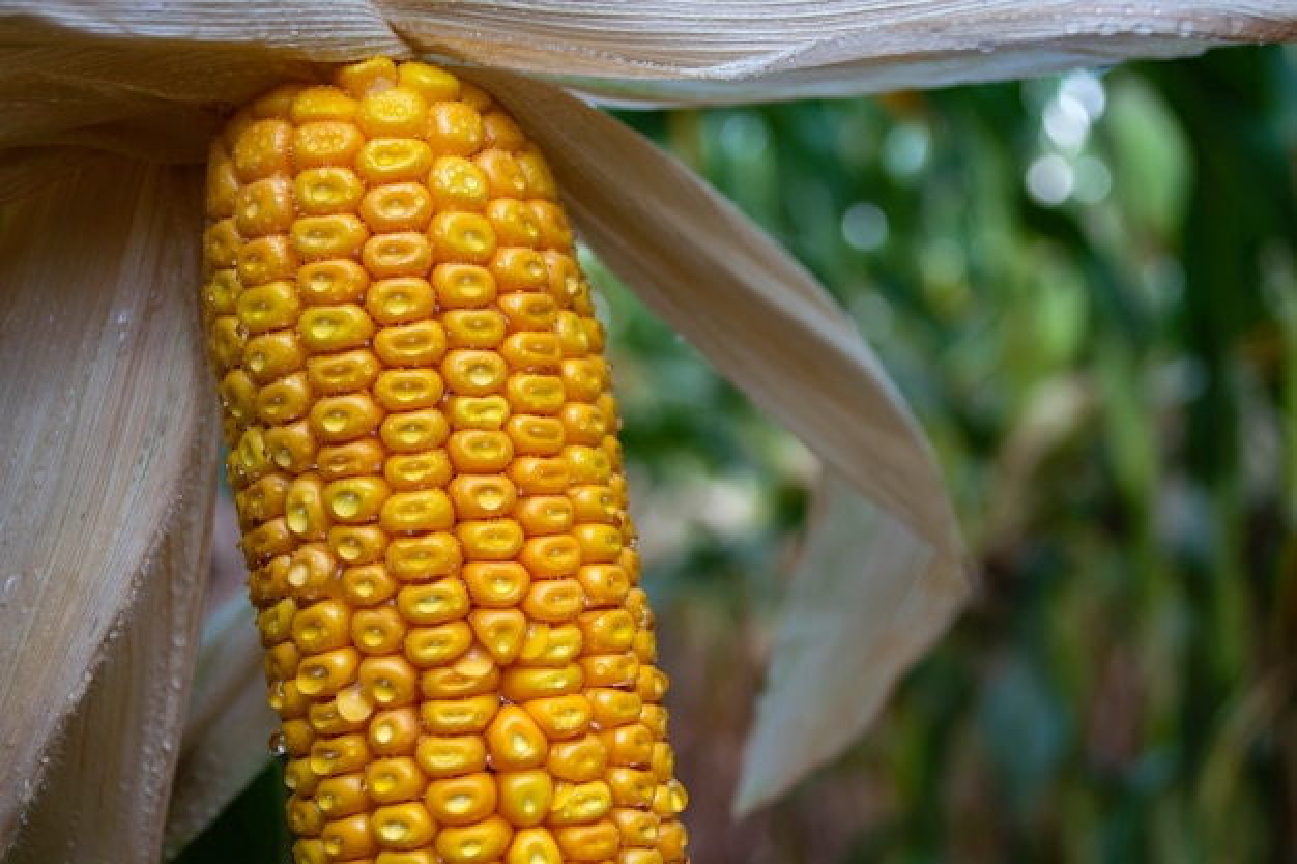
Could you check which is nearer to the camera, the yellow corn kernel seen at (458,713) or the pale husk leaf seen at (775,371)?
1) the pale husk leaf 2) the yellow corn kernel

2

Checking: how far is the pale husk leaf seen at (775,371) from the yellow corn kernel seen at (458,713)?
1) 0.14 m 2) 0.03 m 3) 0.05 m 4) 0.08 m

4

